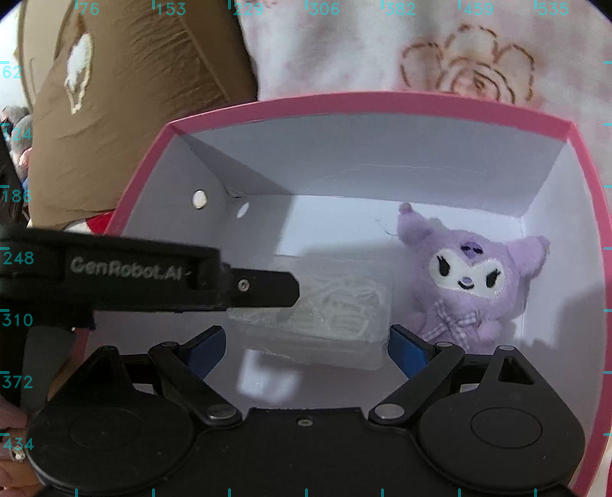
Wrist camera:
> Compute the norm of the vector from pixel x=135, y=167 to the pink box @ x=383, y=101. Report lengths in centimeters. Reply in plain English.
Close to 26.4 centimetres.
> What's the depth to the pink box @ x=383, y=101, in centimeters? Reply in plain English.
About 11.9 centimetres.
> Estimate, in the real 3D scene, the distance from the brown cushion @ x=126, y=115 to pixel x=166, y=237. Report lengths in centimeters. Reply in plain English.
About 14.7 centimetres.
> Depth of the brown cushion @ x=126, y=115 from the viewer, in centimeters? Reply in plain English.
21.1 centimetres, roughly.
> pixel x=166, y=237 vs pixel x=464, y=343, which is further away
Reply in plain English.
Pixel x=166, y=237 is the farther one.
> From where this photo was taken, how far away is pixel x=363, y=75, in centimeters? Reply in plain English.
Maybe 14.6 centimetres.
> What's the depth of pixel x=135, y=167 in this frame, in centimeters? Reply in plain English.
I'd say 25.9 centimetres.
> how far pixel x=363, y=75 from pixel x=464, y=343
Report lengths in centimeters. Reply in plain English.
Roughly 16.6 centimetres in a straight line.
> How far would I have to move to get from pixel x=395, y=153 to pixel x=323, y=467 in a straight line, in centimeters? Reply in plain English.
Looks like 15.8 centimetres.
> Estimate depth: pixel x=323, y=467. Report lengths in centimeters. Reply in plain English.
Depth: 4.2 centimetres.
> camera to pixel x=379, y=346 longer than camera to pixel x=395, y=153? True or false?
false
